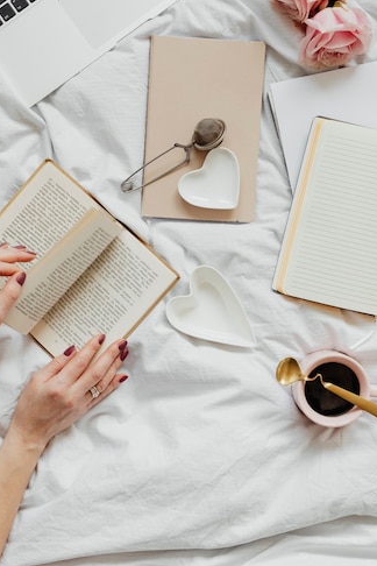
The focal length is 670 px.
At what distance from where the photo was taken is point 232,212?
0.90m

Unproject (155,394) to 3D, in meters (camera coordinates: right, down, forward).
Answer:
(-0.04, 0.15, 0.89)

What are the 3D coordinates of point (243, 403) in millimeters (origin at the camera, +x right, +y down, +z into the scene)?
(73, 159, 882)

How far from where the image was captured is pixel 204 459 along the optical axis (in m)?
0.86

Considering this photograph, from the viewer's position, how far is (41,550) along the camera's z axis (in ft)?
2.81

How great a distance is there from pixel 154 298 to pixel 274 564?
378 mm

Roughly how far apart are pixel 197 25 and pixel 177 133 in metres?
0.14

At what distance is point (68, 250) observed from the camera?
0.84 metres

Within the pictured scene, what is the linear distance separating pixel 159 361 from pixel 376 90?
1.50ft

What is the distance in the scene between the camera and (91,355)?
865 millimetres

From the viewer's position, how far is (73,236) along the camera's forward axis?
2.73 ft

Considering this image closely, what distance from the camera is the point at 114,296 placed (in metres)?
0.89

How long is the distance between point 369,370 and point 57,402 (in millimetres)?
410

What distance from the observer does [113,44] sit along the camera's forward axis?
0.90 m

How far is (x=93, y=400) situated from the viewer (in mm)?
878

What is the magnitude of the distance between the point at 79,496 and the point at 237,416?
23 cm

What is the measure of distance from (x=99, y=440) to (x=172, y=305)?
20 centimetres

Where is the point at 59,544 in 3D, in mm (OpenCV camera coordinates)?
(-165, 336, 854)
